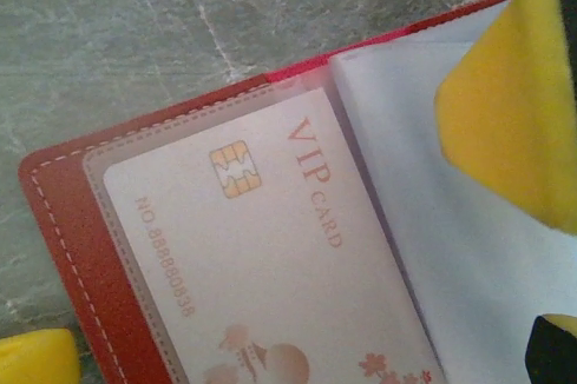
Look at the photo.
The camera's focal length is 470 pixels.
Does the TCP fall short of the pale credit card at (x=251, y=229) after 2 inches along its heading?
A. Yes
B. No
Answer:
B
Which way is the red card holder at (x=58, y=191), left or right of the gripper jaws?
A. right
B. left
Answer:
B
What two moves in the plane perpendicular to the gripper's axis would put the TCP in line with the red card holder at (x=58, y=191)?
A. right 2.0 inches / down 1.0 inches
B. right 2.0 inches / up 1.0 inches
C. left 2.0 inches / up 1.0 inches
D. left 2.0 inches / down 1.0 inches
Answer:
C
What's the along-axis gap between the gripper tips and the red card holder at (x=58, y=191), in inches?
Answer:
0.6 inches
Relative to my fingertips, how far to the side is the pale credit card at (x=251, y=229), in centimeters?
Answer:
left 1.1 centimeters
